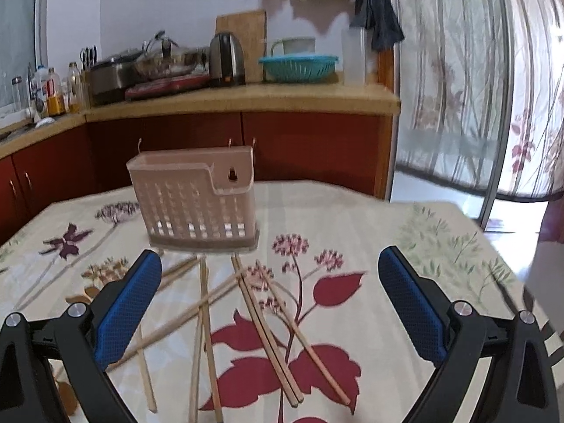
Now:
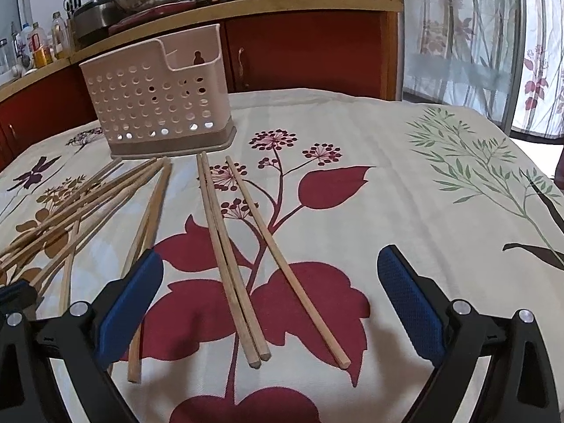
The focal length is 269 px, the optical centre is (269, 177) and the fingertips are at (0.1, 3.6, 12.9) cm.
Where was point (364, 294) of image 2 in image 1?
[357, 363]
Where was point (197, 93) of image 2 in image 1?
[234, 209]
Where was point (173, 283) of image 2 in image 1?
[234, 360]
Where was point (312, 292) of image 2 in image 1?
[325, 362]
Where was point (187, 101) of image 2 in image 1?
[226, 214]
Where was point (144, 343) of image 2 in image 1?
[219, 398]
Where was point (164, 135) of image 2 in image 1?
[204, 237]
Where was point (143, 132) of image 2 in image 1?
[185, 232]
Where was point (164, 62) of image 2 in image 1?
[209, 184]
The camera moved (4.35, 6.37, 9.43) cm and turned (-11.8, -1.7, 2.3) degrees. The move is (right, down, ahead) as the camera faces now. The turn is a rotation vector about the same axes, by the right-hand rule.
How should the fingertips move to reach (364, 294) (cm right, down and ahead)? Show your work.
In image 1: (357, 363)
Lens distortion: too large to triangulate
Depth by eye ~ 14.7 cm
Right of the camera ~ 5.9 cm
Down from the camera ~ 7.2 cm
From the fingertips = (right, down, depth) - fingertips = (5.9, 7.2, 14.7) - (0.1, 3.6, 12.9) = (5.8, 3.6, 1.8) cm
Would closing now pinch that exact spot? no
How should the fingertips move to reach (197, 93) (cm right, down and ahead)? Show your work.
In image 1: (234, 209)
Lens distortion: too large to triangulate
Depth by eye ~ 27.8 cm
Right of the camera ~ -7.9 cm
Down from the camera ~ -9.3 cm
From the fingertips = (right, down, depth) - fingertips = (-7.9, -9.3, 27.8) - (0.1, 3.6, 12.9) = (-8.0, -12.9, 14.9) cm
Would closing now pinch that exact spot? no
